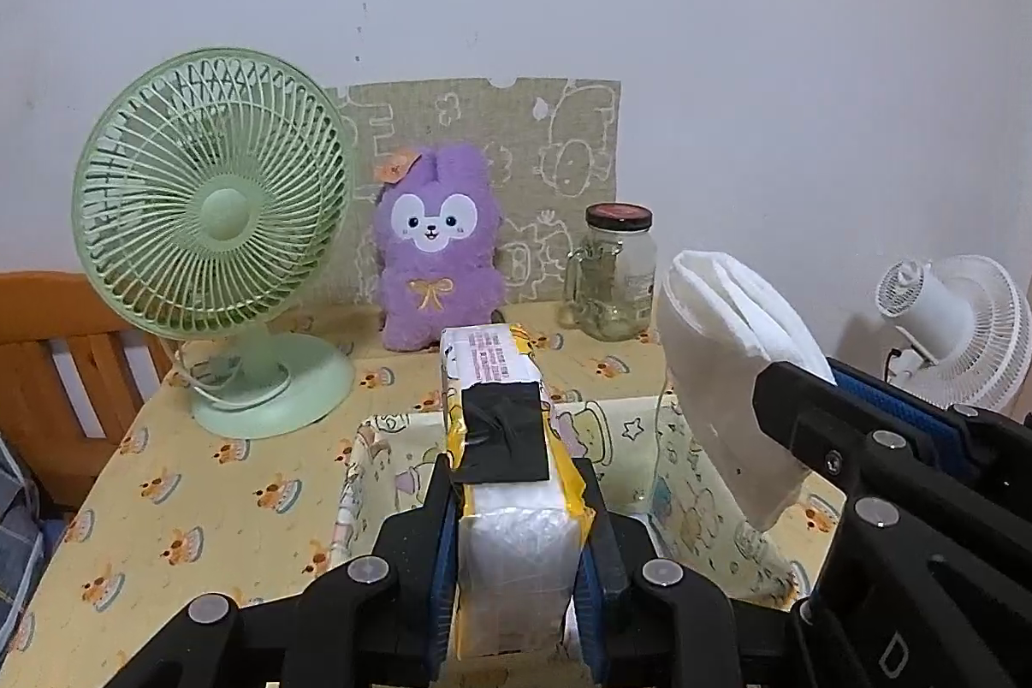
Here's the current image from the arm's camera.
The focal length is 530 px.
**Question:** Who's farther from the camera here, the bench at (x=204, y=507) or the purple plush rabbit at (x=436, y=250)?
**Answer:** the purple plush rabbit

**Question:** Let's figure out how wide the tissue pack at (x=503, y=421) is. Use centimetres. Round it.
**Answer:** 2cm

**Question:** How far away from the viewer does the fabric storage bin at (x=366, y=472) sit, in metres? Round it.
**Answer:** 0.27m

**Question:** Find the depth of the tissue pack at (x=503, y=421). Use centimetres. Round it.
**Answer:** 11cm

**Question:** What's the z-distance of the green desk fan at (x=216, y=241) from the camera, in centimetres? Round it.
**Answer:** 31cm

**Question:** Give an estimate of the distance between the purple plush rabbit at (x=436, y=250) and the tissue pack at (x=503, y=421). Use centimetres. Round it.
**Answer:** 44cm

